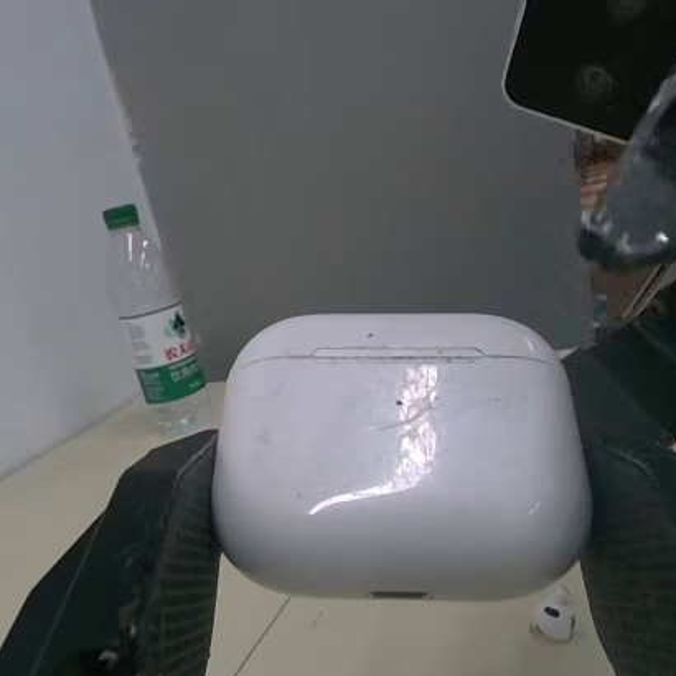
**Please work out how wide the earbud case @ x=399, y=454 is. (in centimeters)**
4.9

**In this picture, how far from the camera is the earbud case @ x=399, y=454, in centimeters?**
8.4

